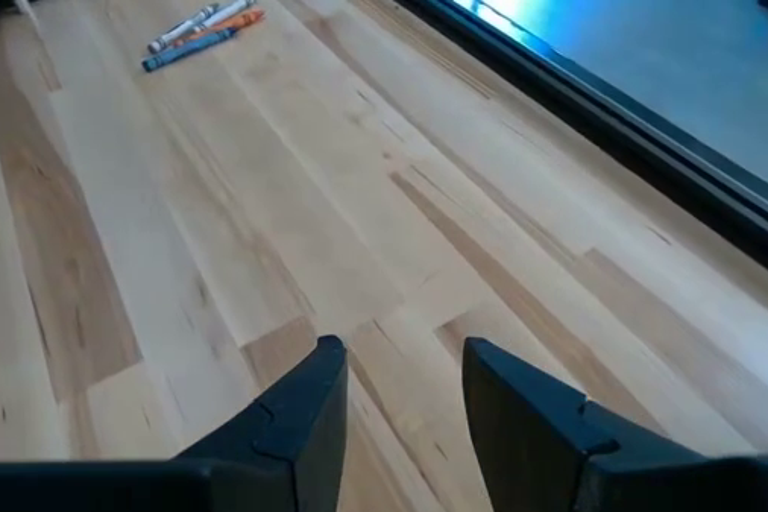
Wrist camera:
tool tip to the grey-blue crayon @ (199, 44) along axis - 14.5 in
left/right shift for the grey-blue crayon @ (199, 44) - 6.1 in left
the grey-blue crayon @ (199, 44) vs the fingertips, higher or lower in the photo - higher
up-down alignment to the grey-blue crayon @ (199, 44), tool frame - 3.6 in up
